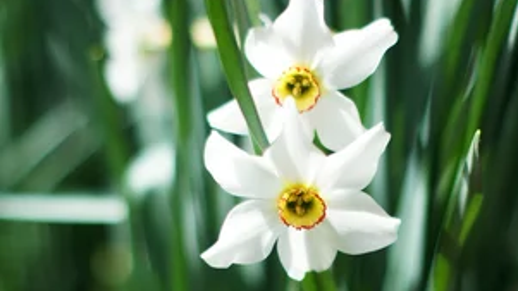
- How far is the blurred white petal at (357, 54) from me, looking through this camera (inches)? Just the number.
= 20.0
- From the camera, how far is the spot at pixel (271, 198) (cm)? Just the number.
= 50.2
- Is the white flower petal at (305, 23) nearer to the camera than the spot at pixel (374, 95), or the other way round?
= white flower petal at (305, 23)
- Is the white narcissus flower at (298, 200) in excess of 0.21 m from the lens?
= Yep.
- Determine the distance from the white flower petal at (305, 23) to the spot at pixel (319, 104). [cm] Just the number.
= 2.5
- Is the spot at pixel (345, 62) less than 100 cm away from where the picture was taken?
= Yep.
